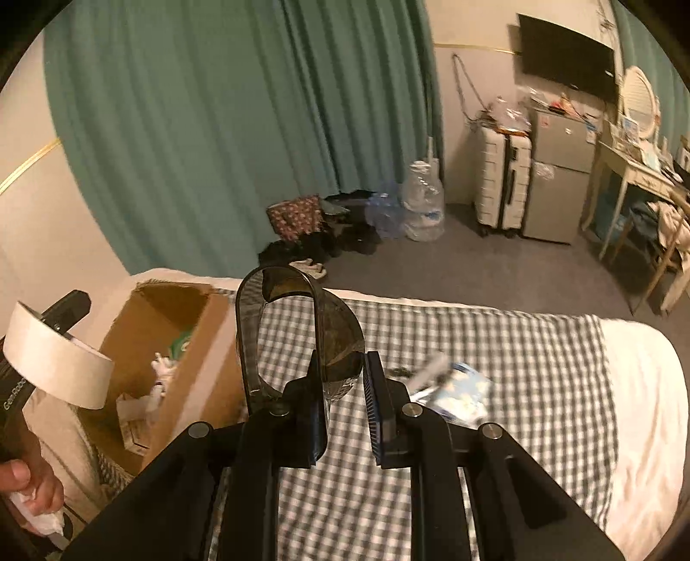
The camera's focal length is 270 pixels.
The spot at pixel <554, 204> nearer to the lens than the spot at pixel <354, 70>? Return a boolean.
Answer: true
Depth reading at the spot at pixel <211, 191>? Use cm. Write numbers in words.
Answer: ninety-nine centimetres
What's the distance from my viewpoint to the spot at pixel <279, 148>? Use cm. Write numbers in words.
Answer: one hundred forty-three centimetres
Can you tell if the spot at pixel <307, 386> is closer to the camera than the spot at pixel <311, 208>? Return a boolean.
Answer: true
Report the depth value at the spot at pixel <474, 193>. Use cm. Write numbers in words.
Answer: one hundred fifty-eight centimetres
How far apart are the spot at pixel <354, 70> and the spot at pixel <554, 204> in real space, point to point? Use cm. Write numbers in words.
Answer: one hundred forty-seven centimetres
